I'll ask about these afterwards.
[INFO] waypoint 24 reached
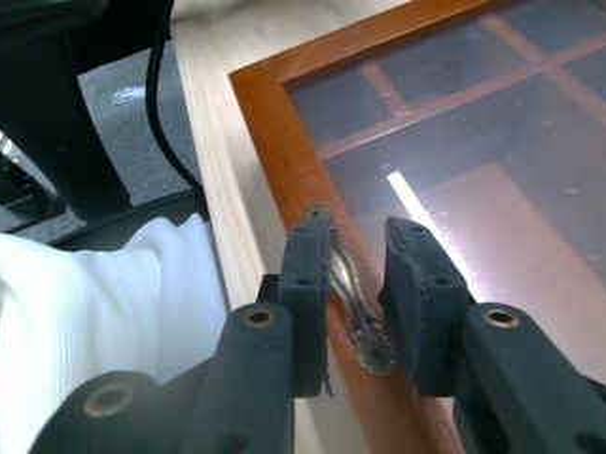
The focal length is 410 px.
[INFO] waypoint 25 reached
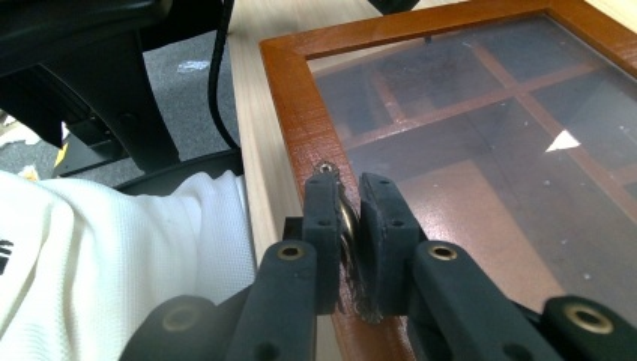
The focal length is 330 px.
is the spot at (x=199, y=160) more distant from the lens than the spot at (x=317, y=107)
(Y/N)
Y

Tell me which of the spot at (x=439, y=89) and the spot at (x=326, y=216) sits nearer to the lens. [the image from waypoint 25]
the spot at (x=326, y=216)

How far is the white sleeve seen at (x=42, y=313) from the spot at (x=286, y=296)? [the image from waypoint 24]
approx. 23.2 centimeters

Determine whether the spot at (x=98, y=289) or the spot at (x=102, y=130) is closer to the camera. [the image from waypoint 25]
the spot at (x=98, y=289)

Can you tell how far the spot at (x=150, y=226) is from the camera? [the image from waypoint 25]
approx. 28.9 centimeters

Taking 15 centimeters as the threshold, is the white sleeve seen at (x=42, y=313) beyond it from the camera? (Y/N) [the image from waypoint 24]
Y

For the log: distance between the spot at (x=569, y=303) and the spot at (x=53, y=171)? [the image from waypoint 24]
approx. 44.0 centimeters

